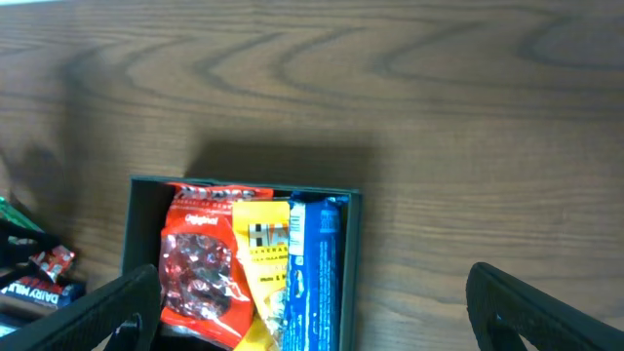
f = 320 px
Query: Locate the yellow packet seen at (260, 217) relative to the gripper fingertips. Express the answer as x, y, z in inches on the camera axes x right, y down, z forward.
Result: (-1.7, 0.2, 7.4)
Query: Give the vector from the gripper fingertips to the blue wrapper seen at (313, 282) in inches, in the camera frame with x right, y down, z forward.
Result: (0.1, 1.8, 5.7)
